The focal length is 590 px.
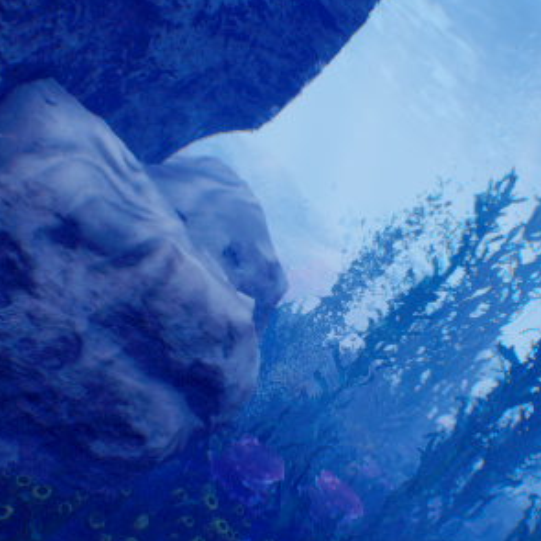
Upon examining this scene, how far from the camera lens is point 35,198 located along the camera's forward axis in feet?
15.9

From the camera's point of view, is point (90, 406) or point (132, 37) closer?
point (90, 406)

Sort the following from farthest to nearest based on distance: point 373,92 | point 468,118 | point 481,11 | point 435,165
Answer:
point 435,165, point 373,92, point 468,118, point 481,11

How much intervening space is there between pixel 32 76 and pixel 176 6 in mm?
1607

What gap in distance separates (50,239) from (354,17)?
4.44 meters

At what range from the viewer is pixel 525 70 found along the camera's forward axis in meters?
23.9

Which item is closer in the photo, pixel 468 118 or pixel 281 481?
pixel 281 481

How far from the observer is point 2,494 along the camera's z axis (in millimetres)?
5258

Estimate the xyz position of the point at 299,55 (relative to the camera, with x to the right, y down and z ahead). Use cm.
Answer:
(39, -261, 746)

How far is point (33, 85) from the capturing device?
206 inches

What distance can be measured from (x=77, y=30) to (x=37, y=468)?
388 cm

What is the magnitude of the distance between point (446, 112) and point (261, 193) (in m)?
16.6

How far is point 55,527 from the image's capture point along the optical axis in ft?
15.3

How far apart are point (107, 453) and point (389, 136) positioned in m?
70.5

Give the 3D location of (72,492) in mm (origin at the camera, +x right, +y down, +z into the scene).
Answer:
(-1845, 2108, 5517)

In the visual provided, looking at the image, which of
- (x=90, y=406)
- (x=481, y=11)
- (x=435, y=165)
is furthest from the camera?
(x=435, y=165)

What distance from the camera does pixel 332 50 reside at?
7.41 m

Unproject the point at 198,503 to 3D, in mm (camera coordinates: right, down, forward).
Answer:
(-756, 2535, 6228)

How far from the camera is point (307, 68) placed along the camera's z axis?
25.0 ft

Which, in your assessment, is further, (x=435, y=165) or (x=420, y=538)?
(x=435, y=165)

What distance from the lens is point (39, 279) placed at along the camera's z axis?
188 inches

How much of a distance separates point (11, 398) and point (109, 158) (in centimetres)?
228

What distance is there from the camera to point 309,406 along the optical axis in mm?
9625
